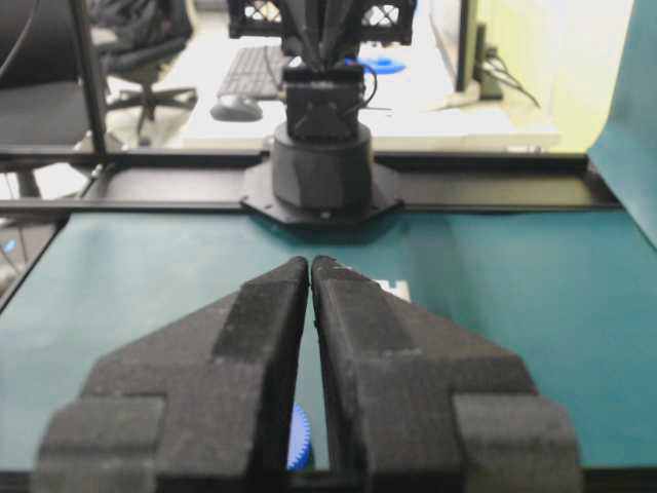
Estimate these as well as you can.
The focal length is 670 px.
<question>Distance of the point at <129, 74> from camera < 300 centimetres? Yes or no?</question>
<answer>yes</answer>
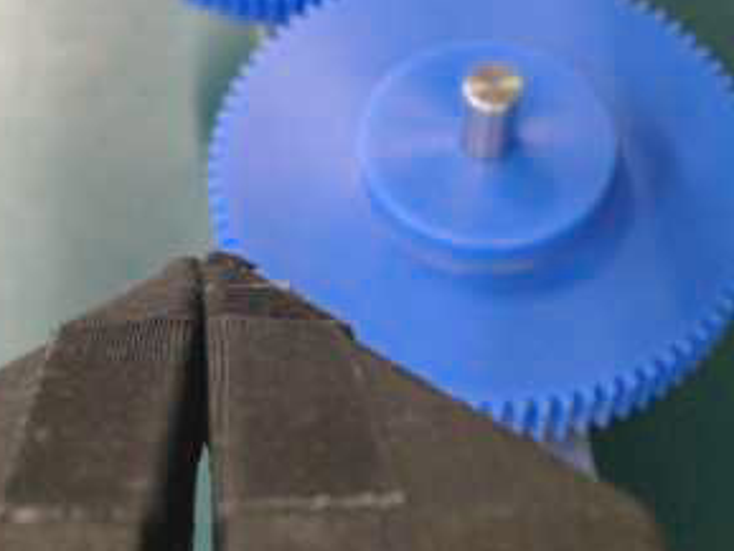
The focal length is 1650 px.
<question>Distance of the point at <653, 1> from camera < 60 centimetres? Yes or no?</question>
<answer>yes</answer>
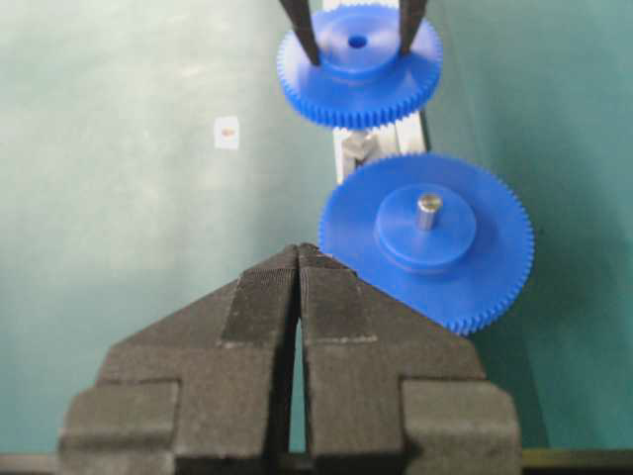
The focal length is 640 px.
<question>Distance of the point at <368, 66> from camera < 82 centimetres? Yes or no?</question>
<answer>yes</answer>
